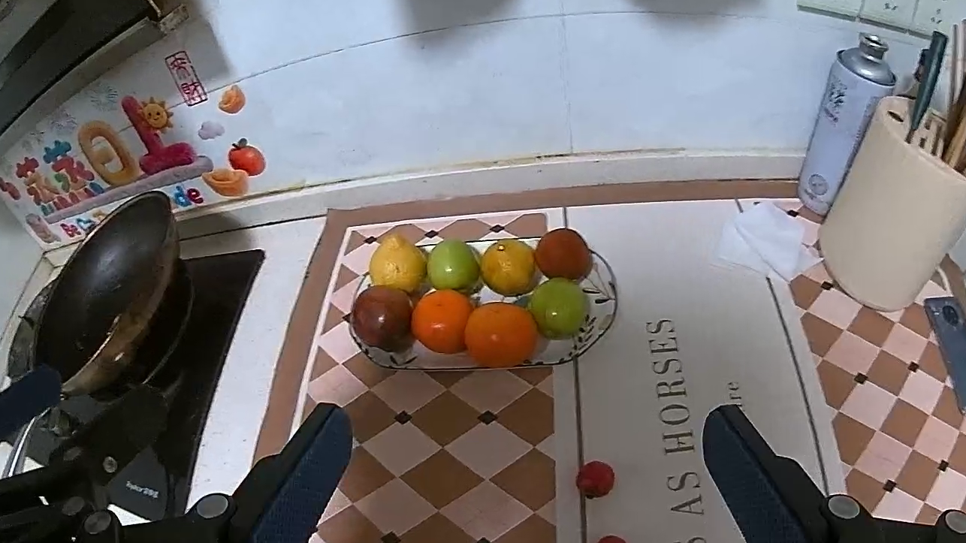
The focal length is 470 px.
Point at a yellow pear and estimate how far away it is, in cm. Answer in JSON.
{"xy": [398, 262], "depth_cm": 45.9}
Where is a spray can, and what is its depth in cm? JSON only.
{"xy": [848, 122], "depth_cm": 41.0}
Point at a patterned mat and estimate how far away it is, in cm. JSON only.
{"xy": [453, 476], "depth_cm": 38.2}
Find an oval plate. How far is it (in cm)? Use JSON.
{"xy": [608, 287], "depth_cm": 46.1}
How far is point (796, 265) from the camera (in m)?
0.467
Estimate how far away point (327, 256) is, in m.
0.569
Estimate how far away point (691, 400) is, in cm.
40.1
